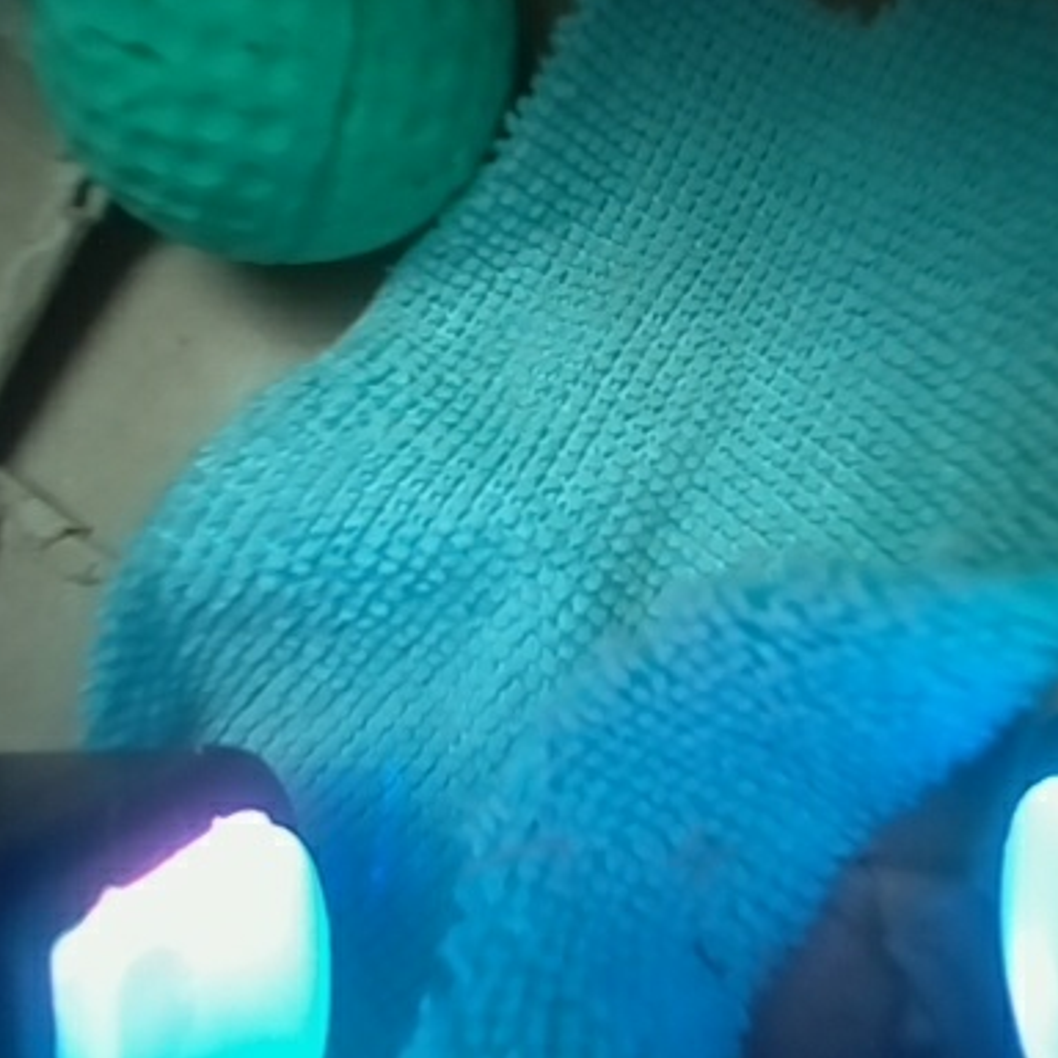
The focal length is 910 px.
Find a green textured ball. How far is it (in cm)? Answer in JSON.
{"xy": [274, 9], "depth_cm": 6.0}
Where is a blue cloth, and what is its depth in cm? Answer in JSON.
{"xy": [725, 472], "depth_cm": 7.7}
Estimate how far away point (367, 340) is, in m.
0.078
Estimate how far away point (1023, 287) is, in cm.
7.2
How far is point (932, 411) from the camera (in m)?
0.074
